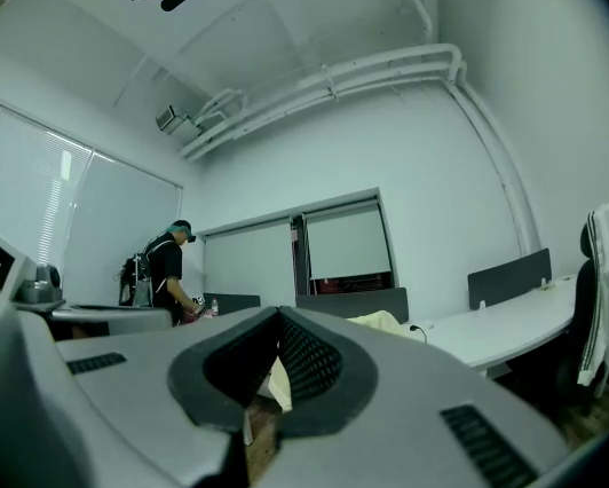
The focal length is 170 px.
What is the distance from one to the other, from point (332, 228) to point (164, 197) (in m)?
1.948

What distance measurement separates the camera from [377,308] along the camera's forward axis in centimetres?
112.4

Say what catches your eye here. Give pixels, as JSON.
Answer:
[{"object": "shirt", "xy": [278, 382]}]

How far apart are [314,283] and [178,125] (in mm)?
2477

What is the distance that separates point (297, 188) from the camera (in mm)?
1544

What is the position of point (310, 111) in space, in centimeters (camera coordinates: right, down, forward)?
(10.6, -146.5, 161.3)

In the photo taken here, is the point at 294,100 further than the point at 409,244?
Yes

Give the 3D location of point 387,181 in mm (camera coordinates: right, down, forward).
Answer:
(664, -474, 1260)

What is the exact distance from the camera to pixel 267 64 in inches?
55.24

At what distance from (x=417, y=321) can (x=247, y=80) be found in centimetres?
300.4

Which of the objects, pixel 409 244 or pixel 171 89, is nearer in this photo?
pixel 409 244

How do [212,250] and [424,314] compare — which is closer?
[424,314]

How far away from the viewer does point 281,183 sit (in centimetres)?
161.4

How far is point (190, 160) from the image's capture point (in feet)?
6.170

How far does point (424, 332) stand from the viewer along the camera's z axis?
2.617 ft

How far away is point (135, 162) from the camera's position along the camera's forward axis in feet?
4.084

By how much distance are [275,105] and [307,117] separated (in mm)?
377

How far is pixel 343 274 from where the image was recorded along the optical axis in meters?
1.485
